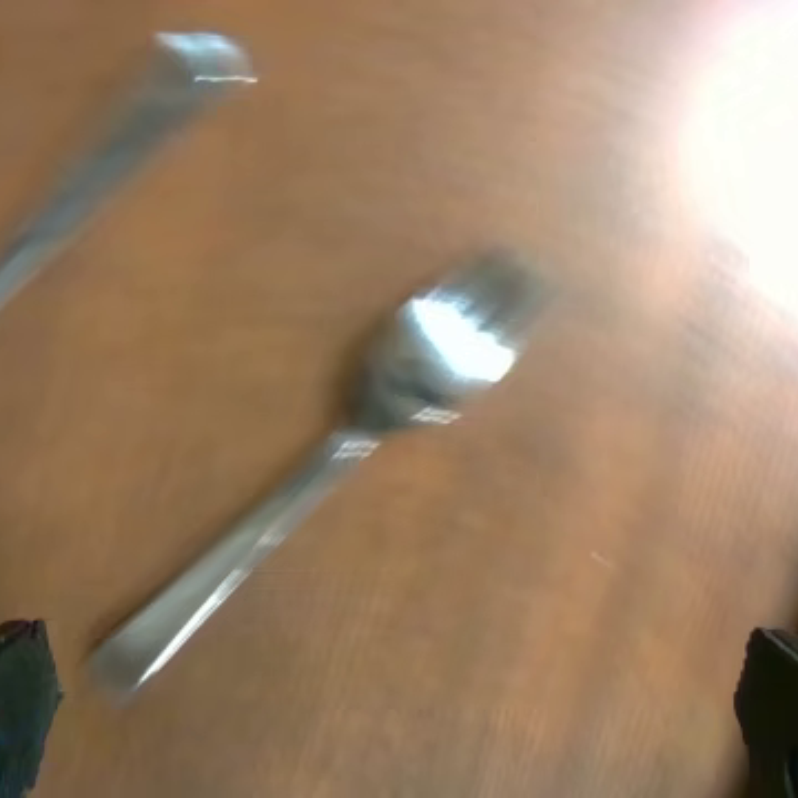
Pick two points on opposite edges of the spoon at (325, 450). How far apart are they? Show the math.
Physical span ≈ 17.5 cm
Opposite edges: (106, 638), (532, 273)
Span in the image = √((532 - 106)² + (638 - 273)²) = 561 px
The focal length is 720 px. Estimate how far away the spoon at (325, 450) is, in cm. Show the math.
Depth = focal length · physical span / span in the image = 720 · 17.5 / 561 = 22.5 cm
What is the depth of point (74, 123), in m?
0.22
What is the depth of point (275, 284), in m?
0.22
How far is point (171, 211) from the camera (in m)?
0.22
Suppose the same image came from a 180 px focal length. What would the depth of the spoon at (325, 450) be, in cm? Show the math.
Depth = focal length · physical span / span in the image = 180 · 17.5 / 561 = 5.6 cm
